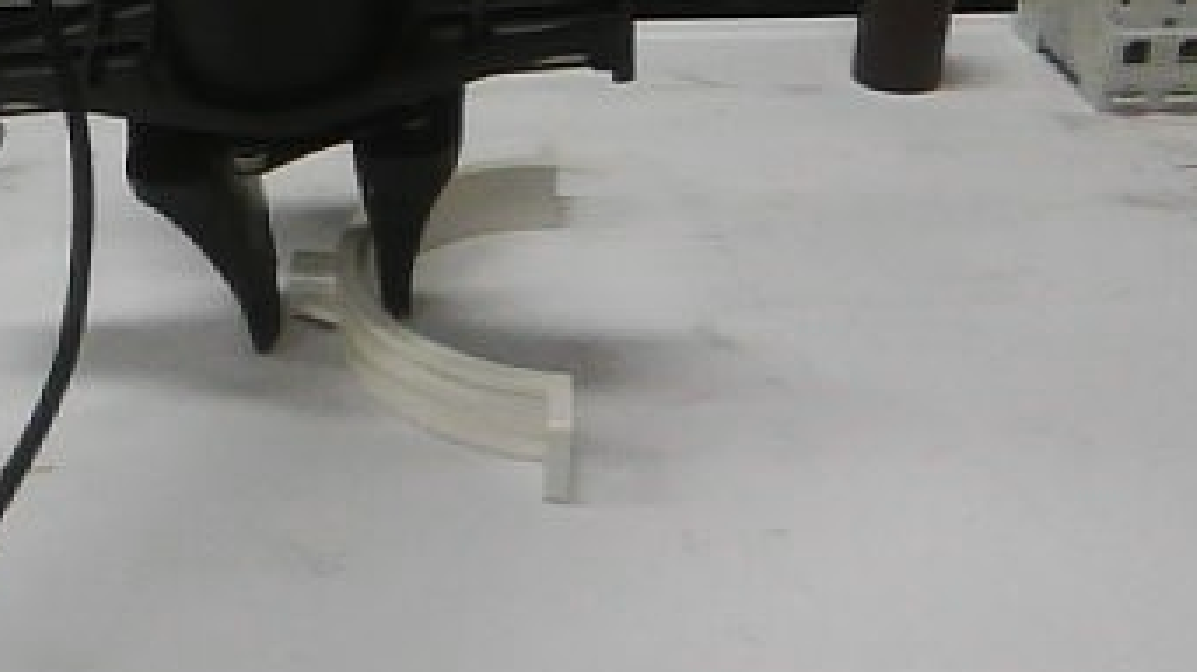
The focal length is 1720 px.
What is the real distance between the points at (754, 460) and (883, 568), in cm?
4.3
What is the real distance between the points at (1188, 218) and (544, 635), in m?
0.274
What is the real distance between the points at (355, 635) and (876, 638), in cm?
10.6
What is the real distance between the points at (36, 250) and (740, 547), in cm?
22.6
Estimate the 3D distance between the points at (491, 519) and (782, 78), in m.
0.277
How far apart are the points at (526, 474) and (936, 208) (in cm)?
19.2
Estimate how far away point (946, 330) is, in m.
0.456
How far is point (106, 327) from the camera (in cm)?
46.2
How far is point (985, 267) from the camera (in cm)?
48.8
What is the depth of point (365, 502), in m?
0.391
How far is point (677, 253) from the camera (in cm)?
49.4
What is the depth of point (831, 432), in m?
0.414
